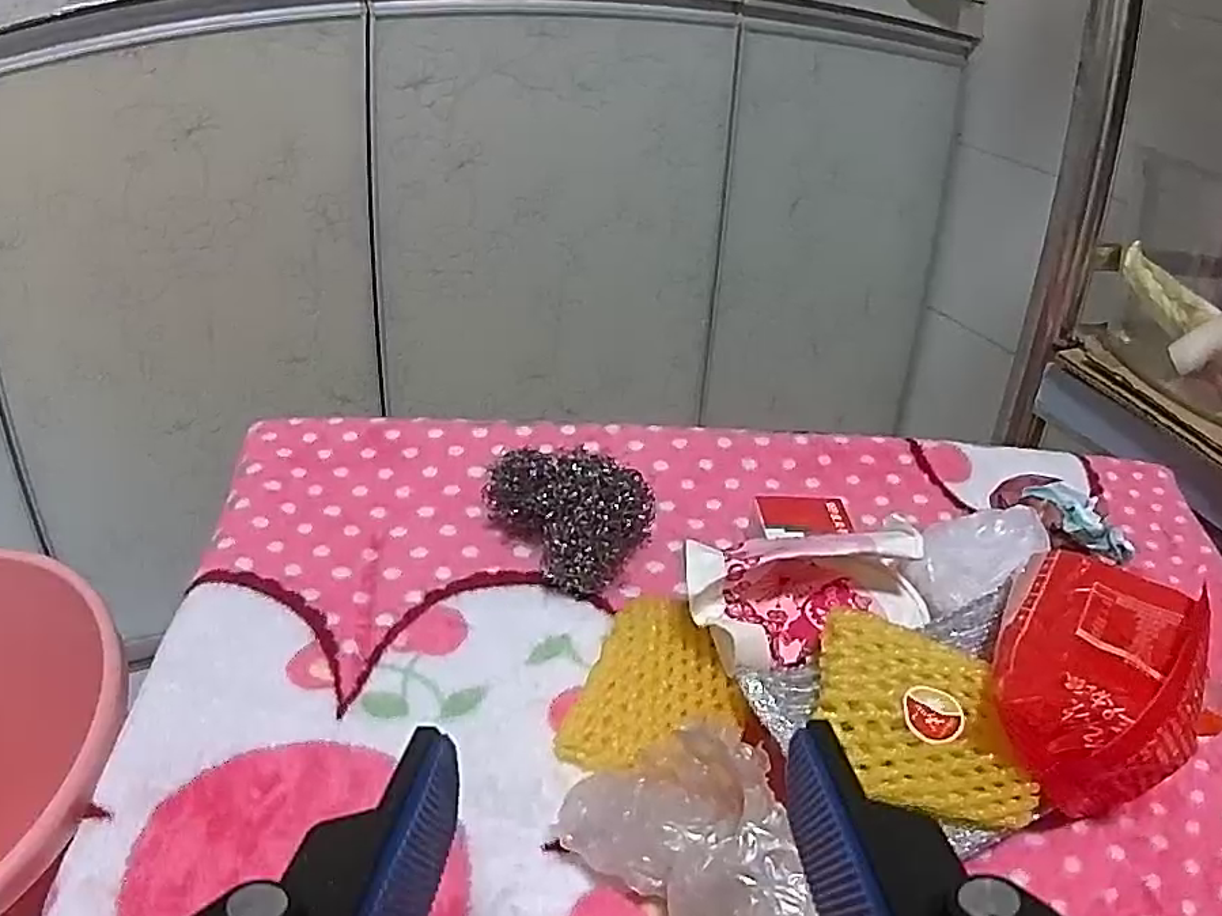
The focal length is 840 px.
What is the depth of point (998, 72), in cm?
89.0
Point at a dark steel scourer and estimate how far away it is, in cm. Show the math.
Pixel: (568, 503)
Edge pixels: (486, 470), (635, 555)
Apparent size = √((635 - 486)² + (555 - 470)²) = 172 px
Actual size ≈ 6.9 cm
Depth = focal length × actual size / apparent size = 840 × 6.9 / 172 = 33.7 cm
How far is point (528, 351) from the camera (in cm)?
88.9
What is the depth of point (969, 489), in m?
0.408
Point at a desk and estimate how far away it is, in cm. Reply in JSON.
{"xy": [310, 507], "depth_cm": 35.8}
